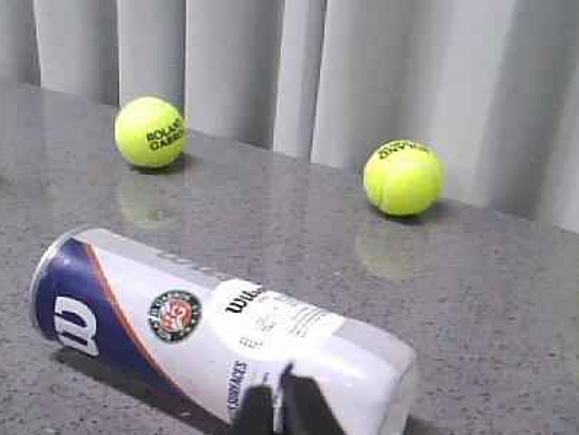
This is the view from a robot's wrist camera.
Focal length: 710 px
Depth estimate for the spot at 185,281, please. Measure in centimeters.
37.7 centimeters

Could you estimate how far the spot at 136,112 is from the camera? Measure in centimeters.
67.7 centimeters

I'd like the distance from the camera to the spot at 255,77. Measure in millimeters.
779 millimeters

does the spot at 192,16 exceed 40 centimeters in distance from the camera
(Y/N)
Y

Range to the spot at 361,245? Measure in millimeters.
587 millimeters

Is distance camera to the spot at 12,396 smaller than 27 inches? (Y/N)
Y

